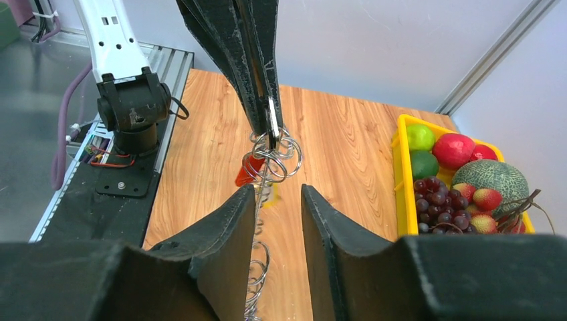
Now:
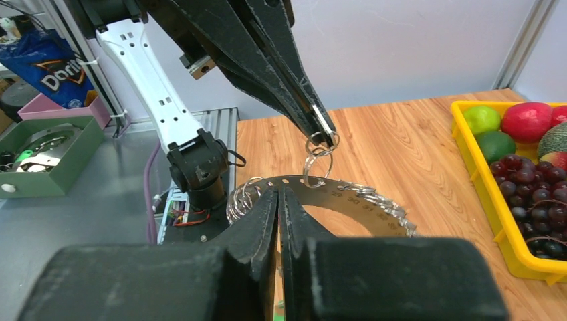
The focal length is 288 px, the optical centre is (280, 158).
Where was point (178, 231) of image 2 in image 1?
[93, 171]
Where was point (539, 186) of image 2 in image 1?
[445, 210]
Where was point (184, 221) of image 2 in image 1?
[103, 162]
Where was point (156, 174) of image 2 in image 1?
[80, 101]
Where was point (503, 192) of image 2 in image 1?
[417, 207]
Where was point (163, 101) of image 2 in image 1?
[107, 20]
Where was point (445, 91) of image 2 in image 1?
[397, 102]
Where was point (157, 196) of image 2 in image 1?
[76, 126]
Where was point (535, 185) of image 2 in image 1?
[443, 208]
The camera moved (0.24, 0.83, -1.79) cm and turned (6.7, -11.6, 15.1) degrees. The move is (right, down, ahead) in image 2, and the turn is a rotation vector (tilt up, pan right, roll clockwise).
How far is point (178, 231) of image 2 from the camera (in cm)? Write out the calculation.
Same point in image 1: (93, 171)
Lens distortion: small
Without the rotation = (93, 171) rotated by (-6.7, 11.6, -15.1) degrees = (177, 239)
Shift in y = 239 − 231 = 8 px, too small to triangulate
Depth by eye ≈ 49.0 cm
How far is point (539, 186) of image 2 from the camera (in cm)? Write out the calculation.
Same point in image 1: (445, 210)
Lens distortion: small
Without the rotation = (445, 210) rotated by (-6.7, 11.6, -15.1) degrees = (553, 194)
Shift in x = 553 − 539 = 14 px
Pixels from centre = 553 − 280 = 273 px
Depth = (focal length × move right − pixels from centre × move ahead) ÷ shift = (288 × 0.24 − 273 × (-1.79)) ÷ 14 = (69.12 − (-488.67)) ÷ 14 = 557.79 ÷ 14 = 39.8 cm
